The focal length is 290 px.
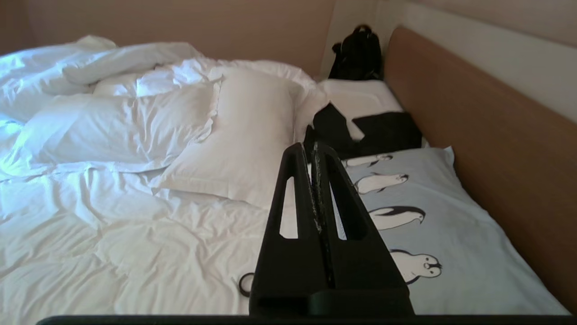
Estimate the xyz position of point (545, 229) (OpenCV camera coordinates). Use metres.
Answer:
(0.471, 0.122, 0.524)

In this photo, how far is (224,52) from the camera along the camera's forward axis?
7.862ft

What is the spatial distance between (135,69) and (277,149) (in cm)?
102.2

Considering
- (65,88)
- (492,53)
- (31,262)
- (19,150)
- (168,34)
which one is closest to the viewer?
(31,262)

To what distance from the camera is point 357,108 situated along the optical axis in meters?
1.38

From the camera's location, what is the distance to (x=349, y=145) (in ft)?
3.60

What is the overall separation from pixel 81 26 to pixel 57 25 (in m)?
0.20

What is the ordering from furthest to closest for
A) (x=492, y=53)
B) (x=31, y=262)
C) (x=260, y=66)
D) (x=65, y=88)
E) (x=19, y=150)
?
(x=260, y=66) > (x=65, y=88) > (x=19, y=150) > (x=492, y=53) > (x=31, y=262)

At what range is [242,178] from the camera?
0.91 metres

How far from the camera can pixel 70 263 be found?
72.0cm

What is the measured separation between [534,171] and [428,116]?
0.56 meters

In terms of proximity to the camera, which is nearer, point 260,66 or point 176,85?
point 176,85

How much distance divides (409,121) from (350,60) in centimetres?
79.8

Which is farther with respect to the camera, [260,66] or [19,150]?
[260,66]

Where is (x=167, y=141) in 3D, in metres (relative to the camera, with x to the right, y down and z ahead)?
(-0.422, -0.074, 1.010)

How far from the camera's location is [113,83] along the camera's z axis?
54.75 inches

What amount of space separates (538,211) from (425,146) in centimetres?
63.0

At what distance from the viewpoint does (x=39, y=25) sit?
7.677 feet

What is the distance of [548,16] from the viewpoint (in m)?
0.75

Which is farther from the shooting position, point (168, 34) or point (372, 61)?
point (168, 34)

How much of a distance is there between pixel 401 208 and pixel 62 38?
2.99 m

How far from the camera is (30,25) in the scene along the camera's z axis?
234.3 centimetres

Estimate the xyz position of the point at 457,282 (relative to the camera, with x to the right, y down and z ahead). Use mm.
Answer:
(279, 198, 475)
